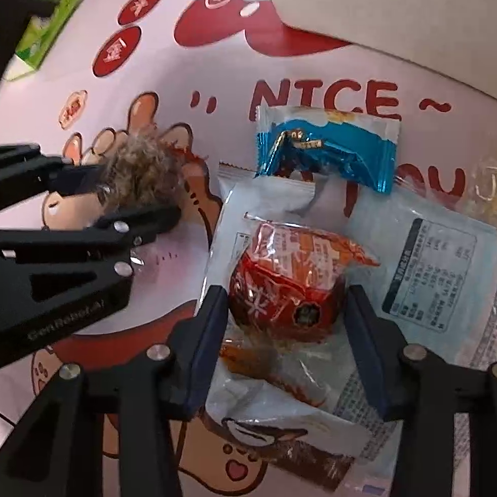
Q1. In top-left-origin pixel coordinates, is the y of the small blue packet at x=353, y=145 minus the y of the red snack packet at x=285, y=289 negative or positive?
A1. Negative.

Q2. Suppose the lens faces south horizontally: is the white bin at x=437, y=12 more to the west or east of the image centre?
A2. West.

